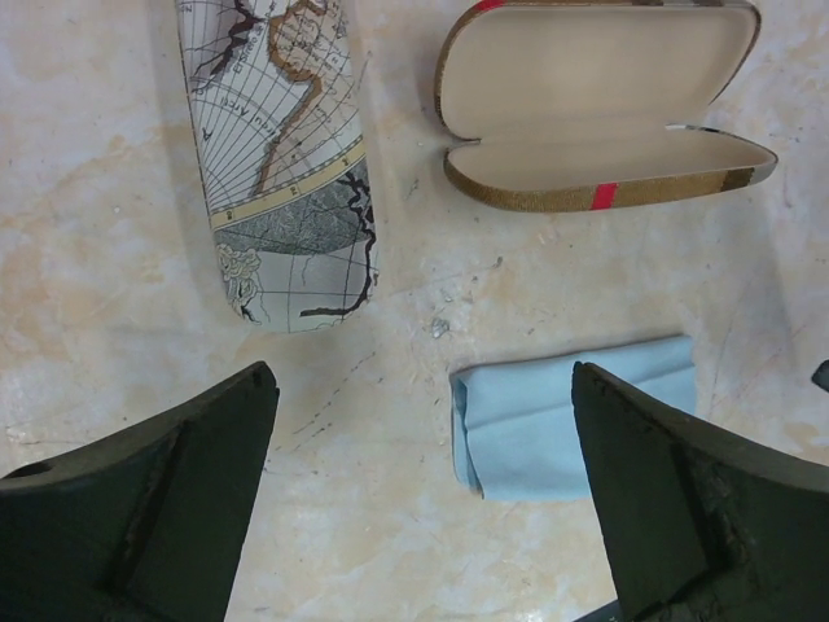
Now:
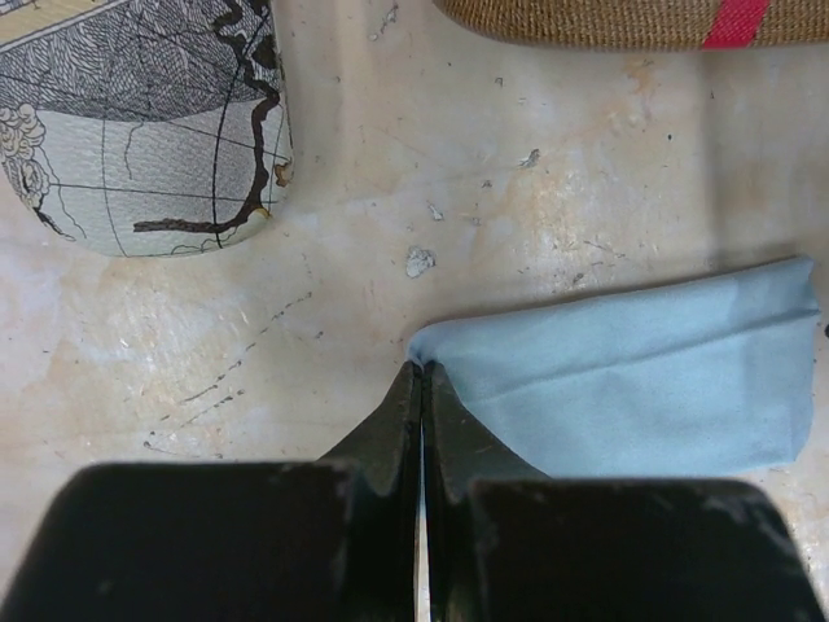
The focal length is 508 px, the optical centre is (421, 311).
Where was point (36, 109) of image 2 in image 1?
[257, 251]
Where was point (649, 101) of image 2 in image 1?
[557, 227]
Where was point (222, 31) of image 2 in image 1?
[352, 205]
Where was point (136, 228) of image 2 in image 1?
[301, 314]
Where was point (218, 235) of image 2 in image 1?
[343, 316]
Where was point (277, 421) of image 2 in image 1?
[355, 442]
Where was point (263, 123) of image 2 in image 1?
[370, 252]
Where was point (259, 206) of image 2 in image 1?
[365, 298]
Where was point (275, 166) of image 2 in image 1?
[374, 275]
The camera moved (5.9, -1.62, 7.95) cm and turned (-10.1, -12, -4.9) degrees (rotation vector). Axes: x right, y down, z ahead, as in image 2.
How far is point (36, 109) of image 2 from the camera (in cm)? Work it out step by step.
Same point in image 1: (257, 251)
Lens distortion: small
With the camera's turn undone = (257, 251) rotated by (10.1, 12, 4.9) degrees = (374, 152)
Parallax in x = 374 − 36 = 338 px
Pixels from centre = 374 − 421 = -47 px
Depth = (focal length × move right − pixels from centre × move ahead) / parallax = (508 × 5.9 − (-47) × 7.95) / 338 = (2997.2 − (-373.65)) / 338 = 3370.85 / 338 = 10.0 cm
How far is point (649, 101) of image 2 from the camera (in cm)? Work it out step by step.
Same point in image 1: (557, 227)
Lens distortion: small
With the camera's turn undone = (557, 227) rotated by (10.1, 12, 4.9) degrees = (702, 138)
Parallax in x = 702 − 649 = 53 px
Pixels from centre = 702 − 421 = 281 px
Depth = (focal length × move right − pixels from centre × move ahead) / parallax = (508 × 5.9 − 281 × 7.95) / 53 = (2997.2 − 2233.95) / 53 = 763.25 / 53 = 14.4 cm
